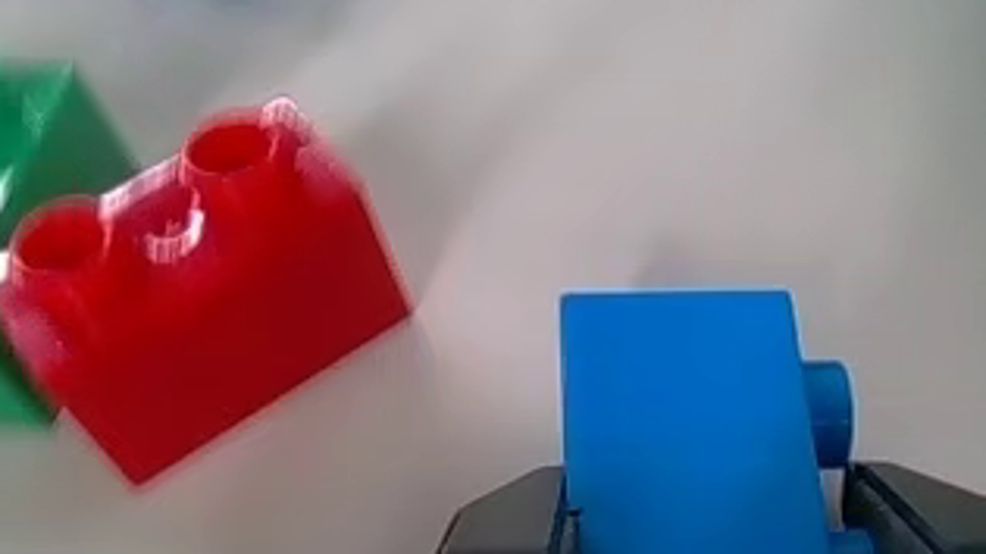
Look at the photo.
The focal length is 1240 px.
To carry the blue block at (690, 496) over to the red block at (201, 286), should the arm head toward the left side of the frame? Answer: yes
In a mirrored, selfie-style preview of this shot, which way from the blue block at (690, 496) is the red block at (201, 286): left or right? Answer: right
